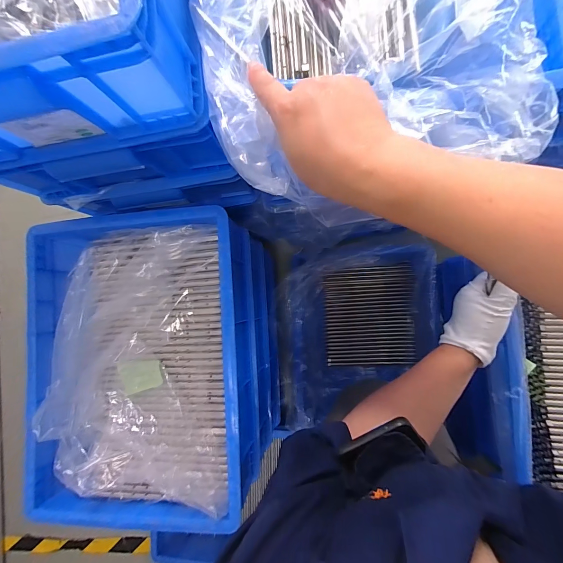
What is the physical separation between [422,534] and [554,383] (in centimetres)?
39.6

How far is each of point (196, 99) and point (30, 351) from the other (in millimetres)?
404

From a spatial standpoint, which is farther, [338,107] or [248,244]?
[248,244]

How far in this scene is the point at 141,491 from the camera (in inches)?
15.58

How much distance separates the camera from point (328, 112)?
195mm

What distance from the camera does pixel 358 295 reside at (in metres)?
0.740

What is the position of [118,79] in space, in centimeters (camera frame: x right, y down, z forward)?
(-12.7, -15.8, 22.9)

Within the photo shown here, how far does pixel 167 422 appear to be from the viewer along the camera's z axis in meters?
0.374

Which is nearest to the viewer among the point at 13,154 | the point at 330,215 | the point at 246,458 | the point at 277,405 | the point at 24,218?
the point at 330,215

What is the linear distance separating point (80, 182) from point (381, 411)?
48.5cm

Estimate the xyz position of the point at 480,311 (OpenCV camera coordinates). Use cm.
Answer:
(23.7, 3.6, 34.7)

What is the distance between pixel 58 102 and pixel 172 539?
879mm

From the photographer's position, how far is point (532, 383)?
1.484 feet

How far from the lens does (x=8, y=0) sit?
27.1cm

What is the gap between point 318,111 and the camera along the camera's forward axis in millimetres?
196

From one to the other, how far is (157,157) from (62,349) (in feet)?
0.970

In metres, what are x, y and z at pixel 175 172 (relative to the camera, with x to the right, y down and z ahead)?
(-0.139, -0.142, 0.381)

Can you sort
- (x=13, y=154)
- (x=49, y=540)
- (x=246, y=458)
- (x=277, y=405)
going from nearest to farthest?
1. (x=13, y=154)
2. (x=246, y=458)
3. (x=277, y=405)
4. (x=49, y=540)

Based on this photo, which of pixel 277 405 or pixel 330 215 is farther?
pixel 277 405

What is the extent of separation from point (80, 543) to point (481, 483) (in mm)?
1099

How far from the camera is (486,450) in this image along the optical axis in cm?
44.3

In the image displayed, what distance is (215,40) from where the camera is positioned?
0.274m

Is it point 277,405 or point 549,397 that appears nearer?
point 549,397
